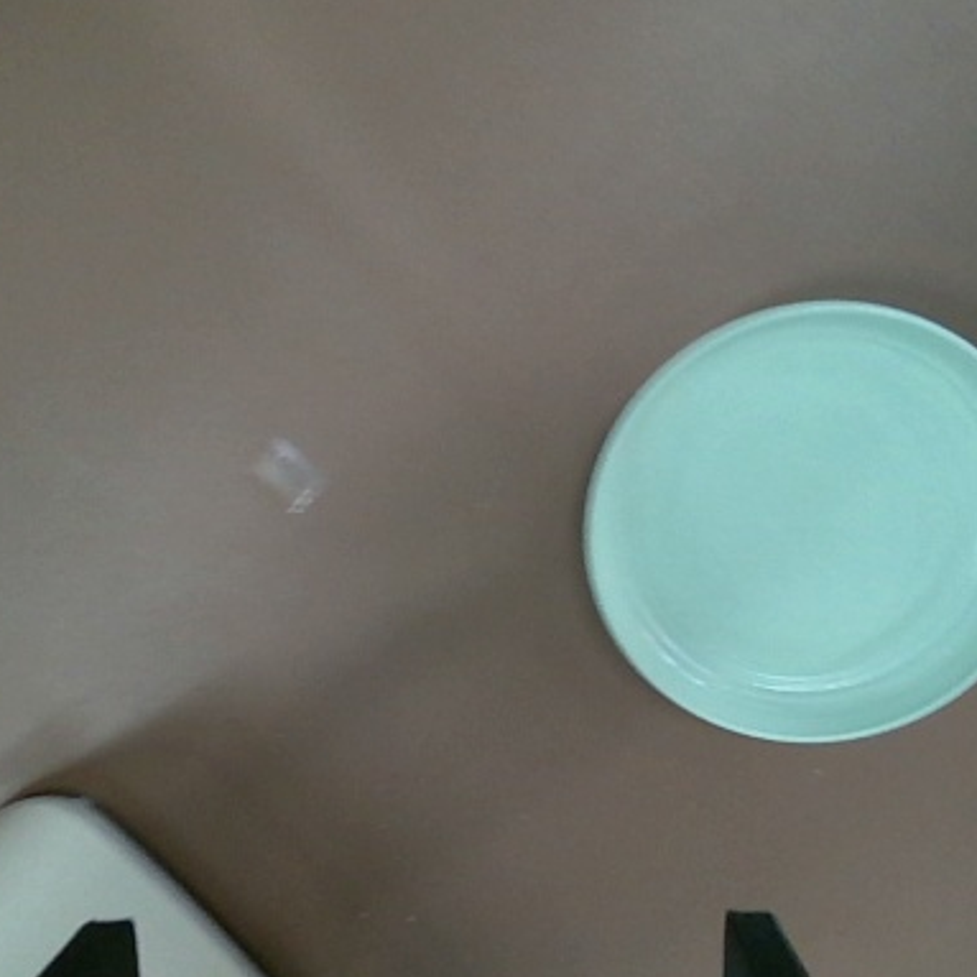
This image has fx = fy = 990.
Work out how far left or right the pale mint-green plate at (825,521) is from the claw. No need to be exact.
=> right: 0.16 meters
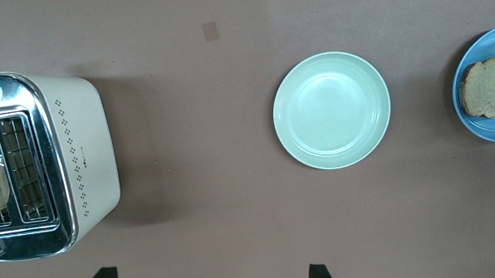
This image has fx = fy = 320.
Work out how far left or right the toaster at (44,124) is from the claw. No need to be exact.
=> left: 0.23 meters
